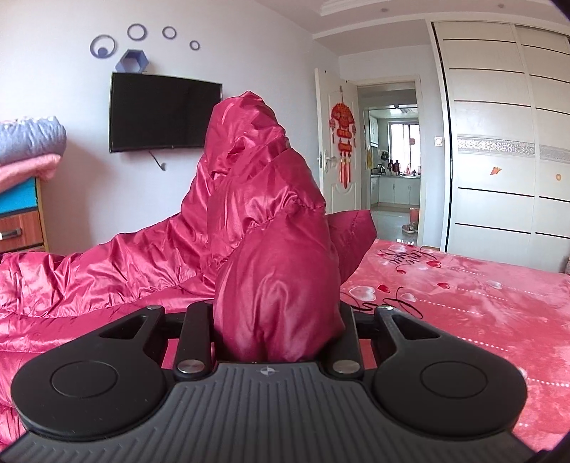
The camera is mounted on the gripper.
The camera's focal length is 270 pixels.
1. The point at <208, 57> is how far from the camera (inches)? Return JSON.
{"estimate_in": 50.7}
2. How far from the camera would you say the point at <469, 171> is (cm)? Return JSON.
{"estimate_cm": 157.3}
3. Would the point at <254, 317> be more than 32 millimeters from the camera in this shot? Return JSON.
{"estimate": true}
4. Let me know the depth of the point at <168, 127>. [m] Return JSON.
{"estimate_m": 1.111}
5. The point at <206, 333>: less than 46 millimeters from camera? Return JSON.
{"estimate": false}
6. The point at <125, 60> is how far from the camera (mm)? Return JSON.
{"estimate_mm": 903}
